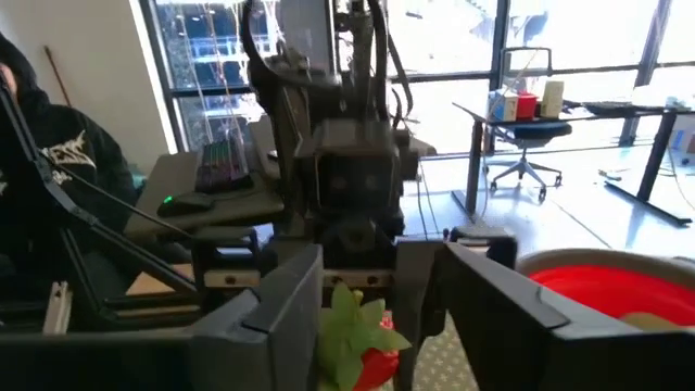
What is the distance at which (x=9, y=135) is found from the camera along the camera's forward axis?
436 millimetres

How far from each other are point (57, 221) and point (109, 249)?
7.5cm

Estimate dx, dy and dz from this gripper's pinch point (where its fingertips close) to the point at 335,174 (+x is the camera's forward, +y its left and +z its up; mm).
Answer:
(83, 21, 30)

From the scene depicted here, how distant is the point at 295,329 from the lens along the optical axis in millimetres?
74

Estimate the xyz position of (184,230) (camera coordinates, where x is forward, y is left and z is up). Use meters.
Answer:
(0.786, 0.383, -0.081)

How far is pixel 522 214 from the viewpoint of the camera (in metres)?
2.640

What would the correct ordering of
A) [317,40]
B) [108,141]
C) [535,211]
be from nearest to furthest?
[317,40]
[108,141]
[535,211]

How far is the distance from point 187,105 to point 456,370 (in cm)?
369.3

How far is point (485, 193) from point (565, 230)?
0.699 m

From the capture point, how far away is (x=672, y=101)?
7.175ft

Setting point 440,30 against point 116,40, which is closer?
point 116,40

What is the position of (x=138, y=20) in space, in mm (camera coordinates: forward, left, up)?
(2877, 1791, 1449)

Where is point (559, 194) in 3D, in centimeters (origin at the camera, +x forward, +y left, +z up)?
(290.2, -170.8, -0.1)

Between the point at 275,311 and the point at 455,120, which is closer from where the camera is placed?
the point at 275,311

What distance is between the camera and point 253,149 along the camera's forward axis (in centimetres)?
115.1

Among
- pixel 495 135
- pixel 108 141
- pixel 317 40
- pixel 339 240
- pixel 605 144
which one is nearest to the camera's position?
pixel 339 240

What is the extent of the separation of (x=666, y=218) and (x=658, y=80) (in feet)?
6.186

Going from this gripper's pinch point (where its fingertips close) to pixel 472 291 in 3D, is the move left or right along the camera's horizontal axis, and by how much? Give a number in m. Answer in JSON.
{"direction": "right", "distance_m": 0.018}

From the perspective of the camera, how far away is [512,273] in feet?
0.270

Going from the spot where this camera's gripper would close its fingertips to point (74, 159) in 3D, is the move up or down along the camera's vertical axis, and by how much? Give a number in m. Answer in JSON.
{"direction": "up", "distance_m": 0.131}

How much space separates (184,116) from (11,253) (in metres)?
3.145

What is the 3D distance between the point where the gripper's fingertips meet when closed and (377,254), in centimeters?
9.2

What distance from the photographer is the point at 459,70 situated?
3.462 meters

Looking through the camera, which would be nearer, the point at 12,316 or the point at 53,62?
the point at 12,316

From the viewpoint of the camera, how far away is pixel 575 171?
3.299m

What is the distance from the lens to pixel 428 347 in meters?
0.334

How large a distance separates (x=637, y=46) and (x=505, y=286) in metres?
4.564
